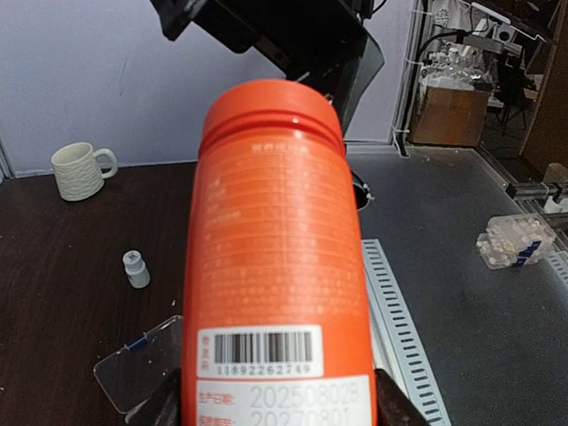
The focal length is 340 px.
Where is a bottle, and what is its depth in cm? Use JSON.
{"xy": [278, 351], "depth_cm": 6.4}
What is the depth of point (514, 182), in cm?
64.5
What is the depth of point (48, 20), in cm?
51.8
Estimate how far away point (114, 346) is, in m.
0.368
